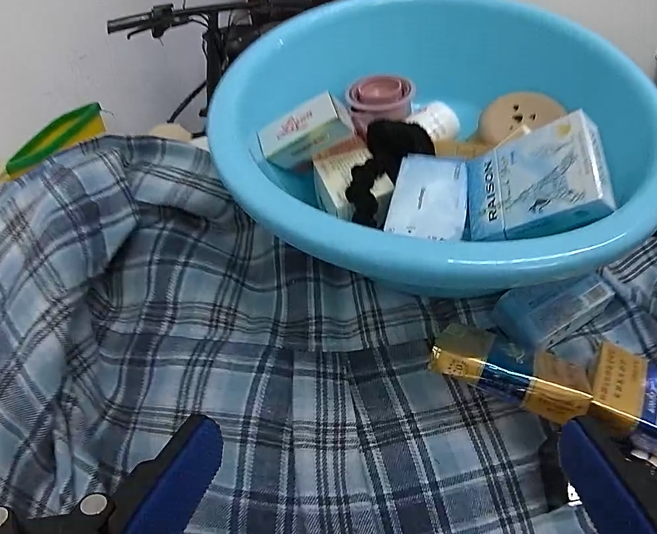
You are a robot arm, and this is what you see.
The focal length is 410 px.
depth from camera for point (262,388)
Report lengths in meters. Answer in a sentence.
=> From where the picture was taken, point (262,388) is about 0.227 meters away.
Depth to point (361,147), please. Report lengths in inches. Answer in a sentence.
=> From where the picture was taken, point (361,147) is about 11.1 inches away.
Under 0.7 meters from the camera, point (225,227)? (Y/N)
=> Y.
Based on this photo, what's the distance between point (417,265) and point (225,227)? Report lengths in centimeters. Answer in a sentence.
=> The distance separating point (417,265) and point (225,227) is roughly 21.4 centimeters.
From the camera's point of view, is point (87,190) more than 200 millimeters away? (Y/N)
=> Y.
